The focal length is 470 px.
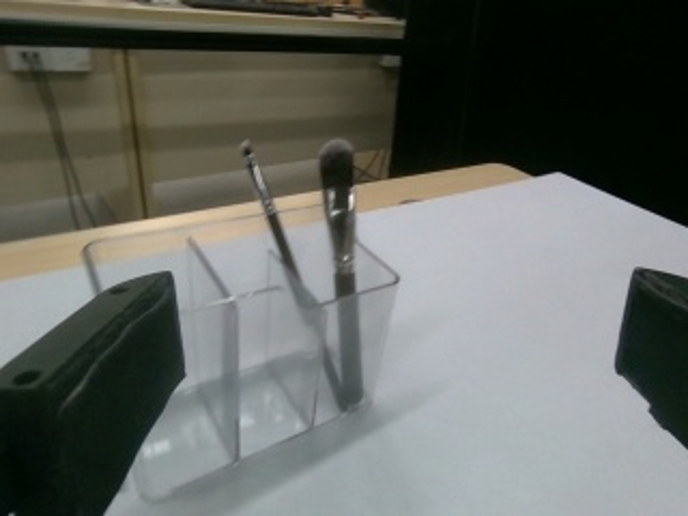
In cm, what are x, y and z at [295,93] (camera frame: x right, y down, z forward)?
(-16.7, -57.2, 162.4)

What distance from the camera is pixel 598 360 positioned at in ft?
1.056

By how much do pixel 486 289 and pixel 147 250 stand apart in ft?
0.895

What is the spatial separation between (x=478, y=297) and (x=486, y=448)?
0.143 metres

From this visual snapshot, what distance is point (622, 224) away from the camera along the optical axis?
526 mm

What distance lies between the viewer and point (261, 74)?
4.976 ft

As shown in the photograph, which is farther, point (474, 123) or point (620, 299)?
point (474, 123)

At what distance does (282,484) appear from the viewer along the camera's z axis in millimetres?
219

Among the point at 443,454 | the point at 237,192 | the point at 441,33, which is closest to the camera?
the point at 443,454

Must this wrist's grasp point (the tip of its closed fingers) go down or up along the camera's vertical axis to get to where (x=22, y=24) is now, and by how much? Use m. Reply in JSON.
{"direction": "up", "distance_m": 0.407}

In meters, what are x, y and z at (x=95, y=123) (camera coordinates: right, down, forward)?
(-0.678, -0.368, 1.282)

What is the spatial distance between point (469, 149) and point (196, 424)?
1476mm

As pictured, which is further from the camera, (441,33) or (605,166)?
(441,33)

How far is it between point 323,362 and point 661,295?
160mm

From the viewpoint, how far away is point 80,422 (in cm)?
6.1

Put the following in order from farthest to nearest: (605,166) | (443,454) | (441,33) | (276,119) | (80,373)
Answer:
(276,119) → (441,33) → (605,166) → (443,454) → (80,373)

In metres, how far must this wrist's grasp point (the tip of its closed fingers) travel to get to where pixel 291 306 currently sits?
0.084

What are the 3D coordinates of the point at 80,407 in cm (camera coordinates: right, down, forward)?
(-3.4, 1.9, 6.1)

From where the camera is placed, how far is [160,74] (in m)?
1.341

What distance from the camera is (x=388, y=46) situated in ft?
4.146

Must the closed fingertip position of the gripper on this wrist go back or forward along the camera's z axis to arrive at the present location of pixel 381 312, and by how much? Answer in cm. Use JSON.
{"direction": "forward", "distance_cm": 11.4}

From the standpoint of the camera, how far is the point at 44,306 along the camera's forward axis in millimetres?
305

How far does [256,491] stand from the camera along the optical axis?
215 millimetres

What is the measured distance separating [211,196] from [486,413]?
5.552 feet

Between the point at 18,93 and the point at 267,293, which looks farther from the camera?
the point at 18,93

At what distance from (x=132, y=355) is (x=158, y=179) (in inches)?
60.71

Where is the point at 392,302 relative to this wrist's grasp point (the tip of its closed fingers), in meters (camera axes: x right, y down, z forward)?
(0.012, 0.014, 0.113)
